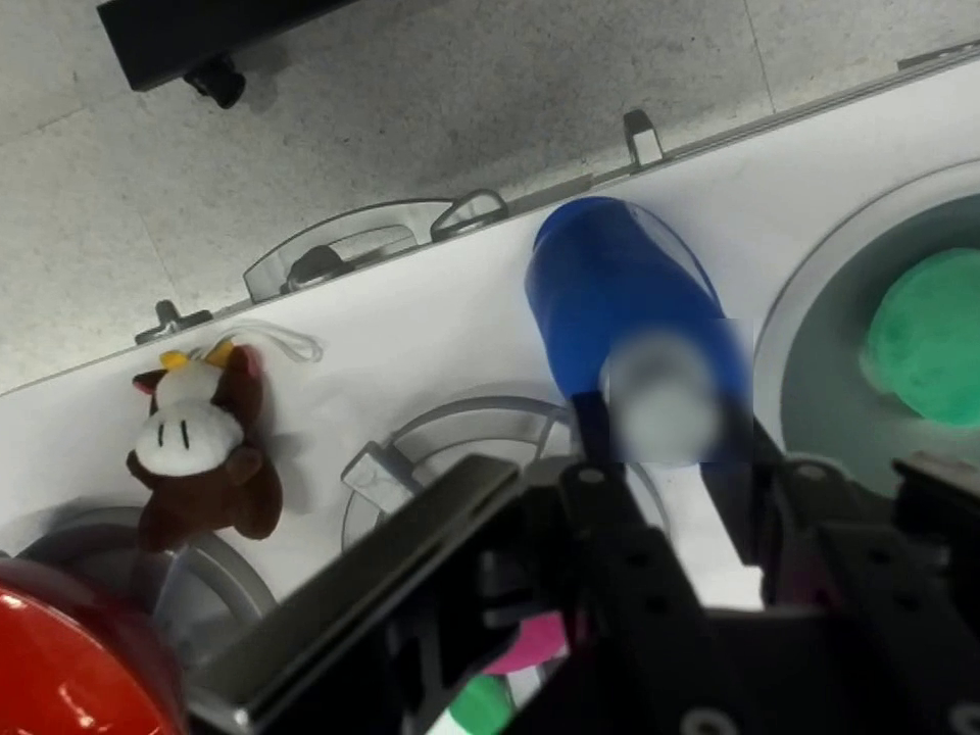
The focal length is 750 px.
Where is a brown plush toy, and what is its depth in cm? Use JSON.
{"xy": [202, 466], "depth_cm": 27.3}
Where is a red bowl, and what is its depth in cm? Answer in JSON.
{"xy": [21, 654], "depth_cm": 31.5}
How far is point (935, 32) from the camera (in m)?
0.660
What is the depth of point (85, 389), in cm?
30.6
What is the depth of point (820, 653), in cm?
8.9
